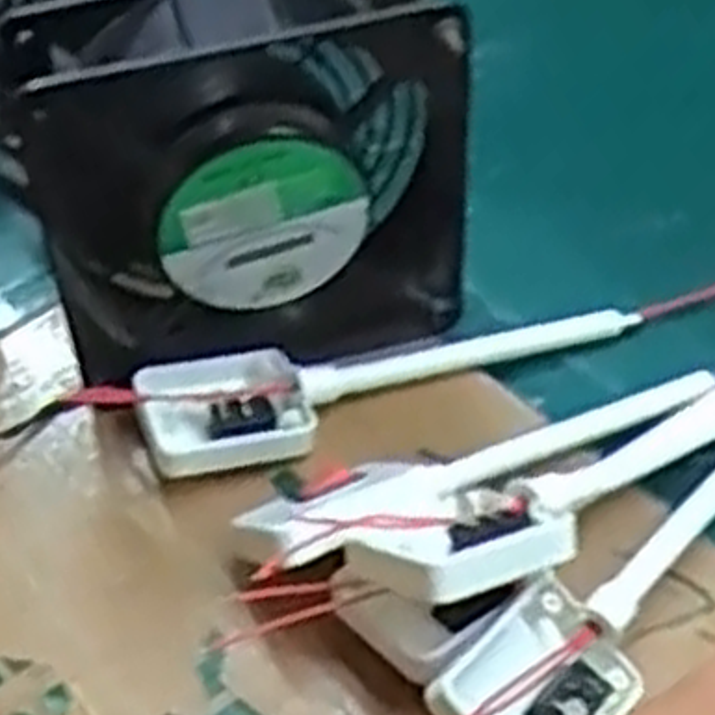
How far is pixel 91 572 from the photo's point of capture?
1.250 ft

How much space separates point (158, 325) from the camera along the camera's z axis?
406 millimetres

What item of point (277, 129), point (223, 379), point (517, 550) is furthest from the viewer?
point (223, 379)

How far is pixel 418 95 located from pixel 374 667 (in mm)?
152

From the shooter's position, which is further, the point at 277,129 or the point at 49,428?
the point at 49,428

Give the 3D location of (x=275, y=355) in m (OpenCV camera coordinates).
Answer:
(-0.025, -0.001, 0.420)

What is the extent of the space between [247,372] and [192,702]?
105 millimetres

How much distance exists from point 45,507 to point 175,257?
84 mm

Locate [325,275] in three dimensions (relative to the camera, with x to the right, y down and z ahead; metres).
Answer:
(-0.009, -0.024, 0.401)

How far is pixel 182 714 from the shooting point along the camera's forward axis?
0.349 meters

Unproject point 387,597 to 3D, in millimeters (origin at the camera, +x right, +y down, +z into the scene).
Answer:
(7, 61, 352)

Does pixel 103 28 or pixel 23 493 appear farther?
pixel 23 493

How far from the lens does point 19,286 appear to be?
1.509 feet

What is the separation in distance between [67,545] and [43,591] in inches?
0.69

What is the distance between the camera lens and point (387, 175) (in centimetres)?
38.2

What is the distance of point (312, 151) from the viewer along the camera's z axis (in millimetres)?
367

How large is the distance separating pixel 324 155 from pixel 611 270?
0.130m

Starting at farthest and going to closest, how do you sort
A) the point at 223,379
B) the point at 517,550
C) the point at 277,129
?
the point at 223,379 > the point at 277,129 > the point at 517,550

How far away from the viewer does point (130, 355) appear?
405 millimetres

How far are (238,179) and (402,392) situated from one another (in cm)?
8.8

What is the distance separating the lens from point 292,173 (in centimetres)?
37.0

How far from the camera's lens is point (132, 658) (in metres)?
0.362
